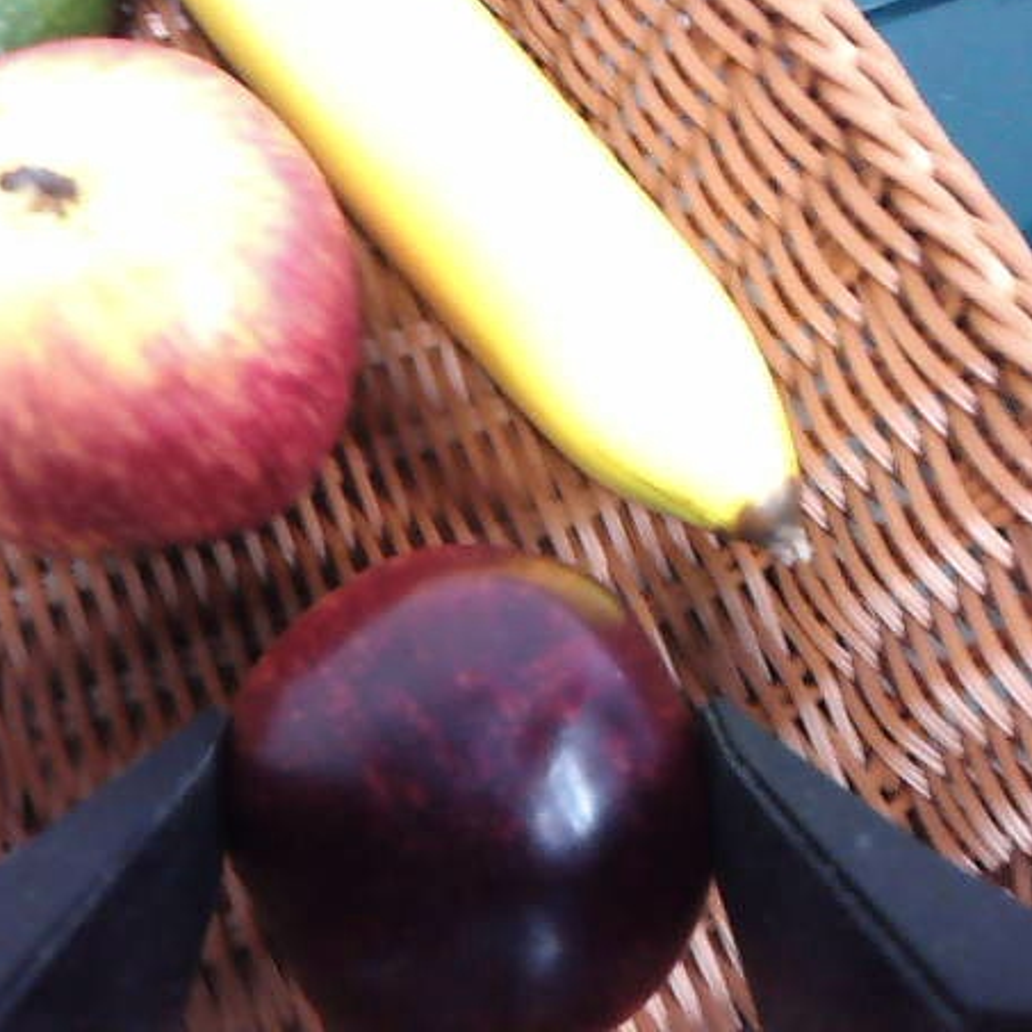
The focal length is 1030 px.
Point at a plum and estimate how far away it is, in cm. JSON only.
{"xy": [465, 784], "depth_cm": 9.8}
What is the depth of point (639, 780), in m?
0.102
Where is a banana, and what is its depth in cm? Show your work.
Pixel: (500, 213)
Endpoints: (420, 289), (596, 137)
Size in the image = √((596 − 420)² + (289 − 137)²) = 233 px
True size ≈ 3.7 cm
Depth = focal length × true size ÷ size in the image = 1030 × 3.7 ÷ 233 = 16.4 cm
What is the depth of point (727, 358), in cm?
15.0
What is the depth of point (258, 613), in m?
0.176
